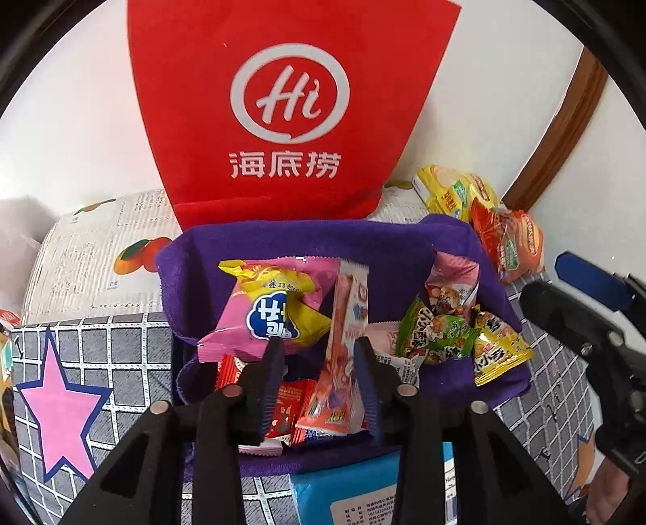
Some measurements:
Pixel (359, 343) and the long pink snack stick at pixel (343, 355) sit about 4 centimetres from each other.
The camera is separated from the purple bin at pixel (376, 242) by 25 centimetres.
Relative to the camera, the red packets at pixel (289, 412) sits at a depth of 15 centimetres.
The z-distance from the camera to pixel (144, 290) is 21 centimetres.
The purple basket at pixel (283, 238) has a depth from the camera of 23 centimetres.
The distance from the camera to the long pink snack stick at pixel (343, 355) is 15 centimetres.
